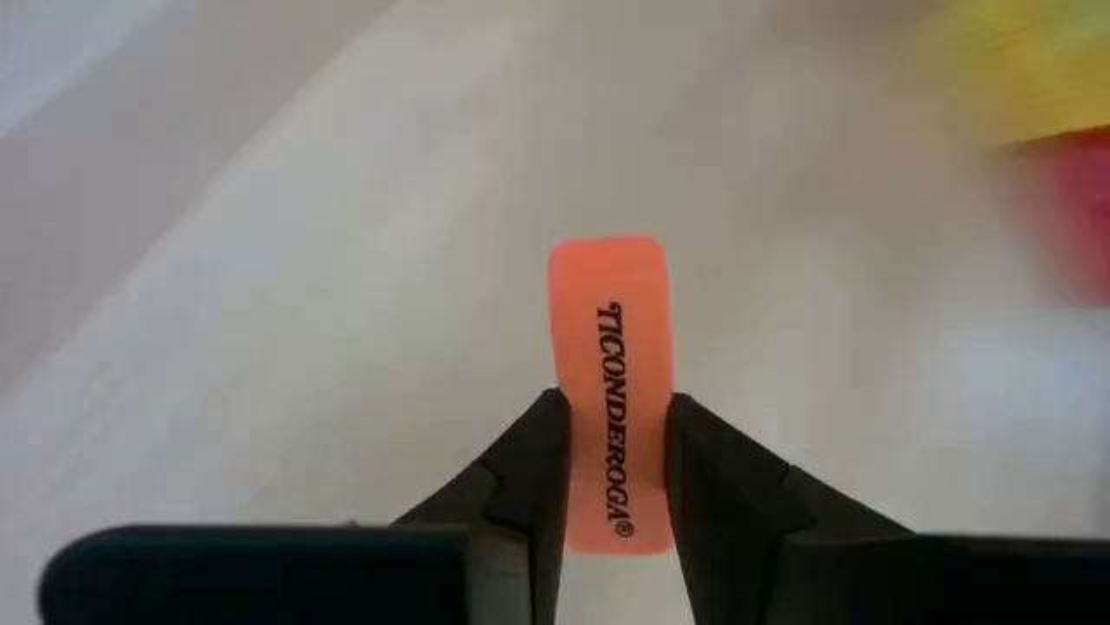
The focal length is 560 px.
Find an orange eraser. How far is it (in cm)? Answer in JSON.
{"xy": [607, 271], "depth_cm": 9.1}
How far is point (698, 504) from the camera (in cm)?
8.2
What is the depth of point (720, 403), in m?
0.212
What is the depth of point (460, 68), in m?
0.195
